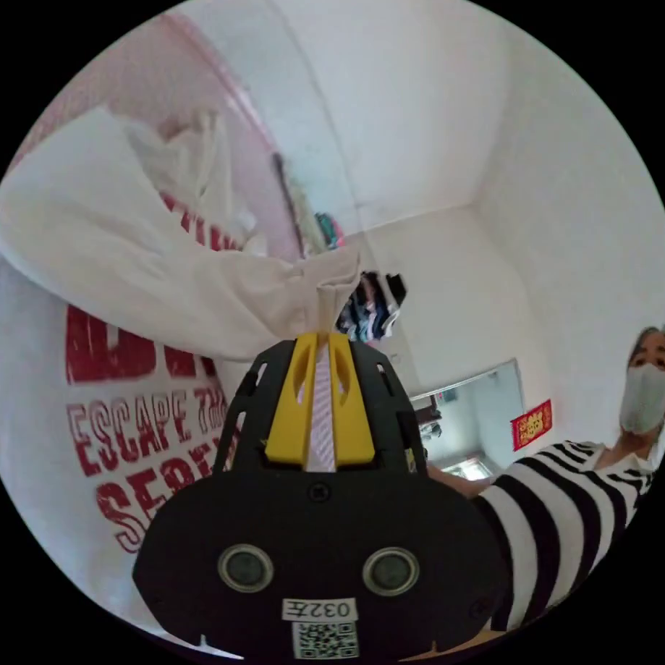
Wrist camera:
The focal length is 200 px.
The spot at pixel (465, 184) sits 148.0 centimetres from the camera.
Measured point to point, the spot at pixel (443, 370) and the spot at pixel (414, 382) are 29.6 centimetres apart.
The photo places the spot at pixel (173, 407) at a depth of 13.9 centimetres.
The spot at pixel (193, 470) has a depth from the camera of 12.6 centimetres.
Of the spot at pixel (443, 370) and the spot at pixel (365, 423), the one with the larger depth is the spot at pixel (443, 370).
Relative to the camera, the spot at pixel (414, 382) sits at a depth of 178.6 centimetres.
